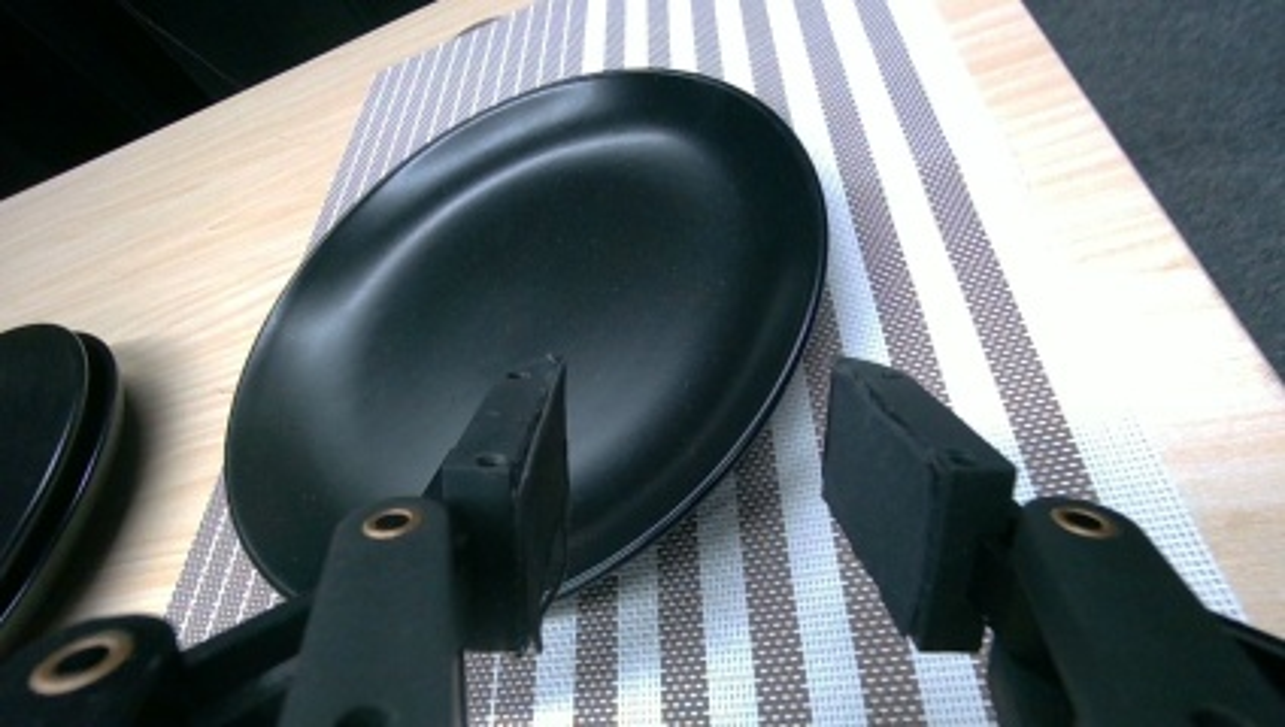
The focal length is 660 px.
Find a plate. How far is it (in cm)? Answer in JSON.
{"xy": [595, 234], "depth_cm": 24.3}
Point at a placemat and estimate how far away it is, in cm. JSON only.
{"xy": [734, 631], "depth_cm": 15.5}
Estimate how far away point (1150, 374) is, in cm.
15.1
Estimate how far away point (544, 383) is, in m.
0.09
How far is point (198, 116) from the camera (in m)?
0.51
